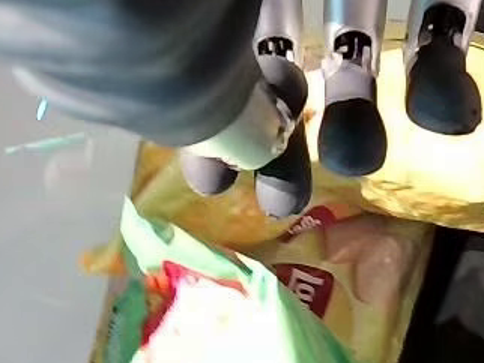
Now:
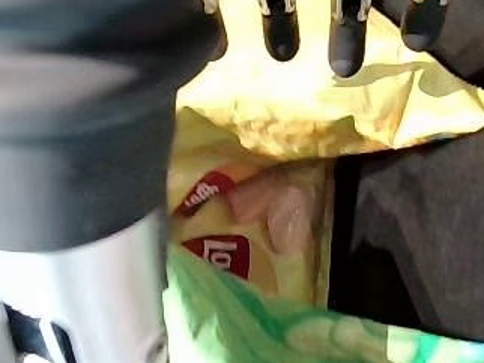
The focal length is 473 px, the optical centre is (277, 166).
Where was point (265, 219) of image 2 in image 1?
[355, 262]
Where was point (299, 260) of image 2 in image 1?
[381, 314]
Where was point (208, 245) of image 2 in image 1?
[296, 274]
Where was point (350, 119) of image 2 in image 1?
out of view
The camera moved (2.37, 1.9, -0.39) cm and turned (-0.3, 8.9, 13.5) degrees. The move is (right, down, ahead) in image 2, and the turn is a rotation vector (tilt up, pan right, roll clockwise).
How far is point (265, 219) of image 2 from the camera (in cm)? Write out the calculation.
In image 1: (355, 262)
Lens distortion: small
Without the rotation = (355, 262) rotated by (0.3, -8.9, -13.5) degrees = (301, 246)
Disparity in x = 301 − 265 = 36 px
Pixels from centre = 301 − 277 = 24 px
Depth = (focal length × move right − pixels from centre × move ahead) / disparity = (473 × 2.37 − 24 × (-0.39)) / 36 = (1121.01 − (-9.36)) / 36 = 1130.37 / 36 = 31.4 cm
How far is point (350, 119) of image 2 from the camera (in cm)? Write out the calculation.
In image 1: out of view, so can't triangulate
Estimated depth ≈ 21.6 cm
